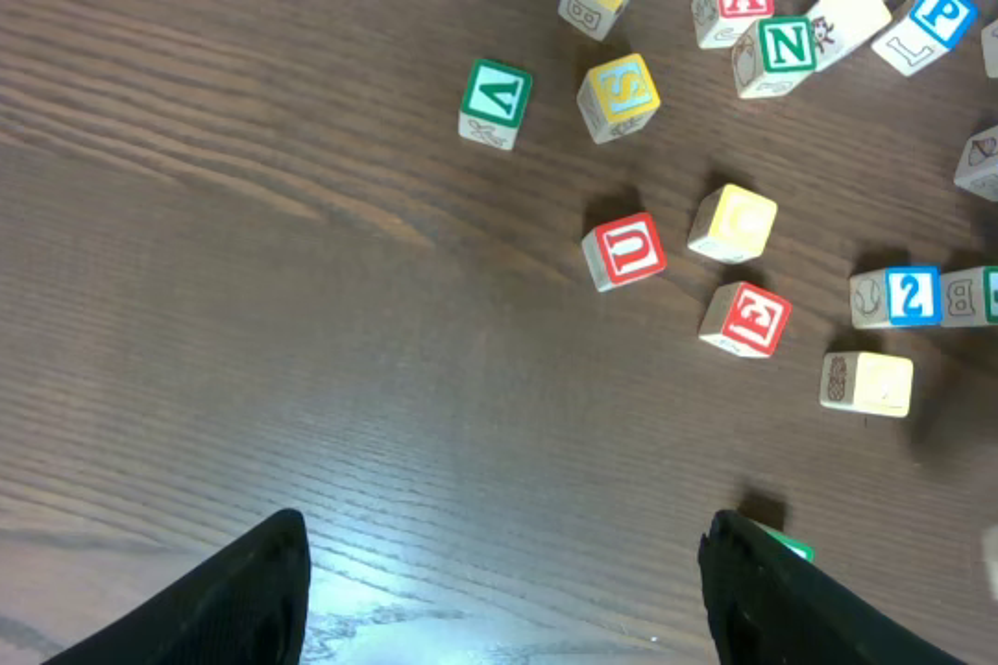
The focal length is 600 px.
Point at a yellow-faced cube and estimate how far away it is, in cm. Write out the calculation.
Pixel: (618, 98)
Edge pixels: (583, 112), (653, 84)
Size in pixels = sqrt((653 - 583)^2 + (112 - 84)^2) = 75 px
True size ≈ 3.7 cm
Depth = focal length * true size / size in pixels = 600 * 3.7 / 75 = 29.6 cm
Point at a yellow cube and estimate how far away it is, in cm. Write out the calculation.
Pixel: (864, 377)
Edge pixels: (862, 411), (871, 354)
Size in pixels = sqrt((871 - 862)^2 + (411 - 354)^2) = 58 px
True size ≈ 2.9 cm
Depth = focal length * true size / size in pixels = 600 * 2.9 / 58 = 30.0 cm
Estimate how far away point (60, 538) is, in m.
0.297
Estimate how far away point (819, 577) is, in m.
0.071
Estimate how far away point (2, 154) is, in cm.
30.5
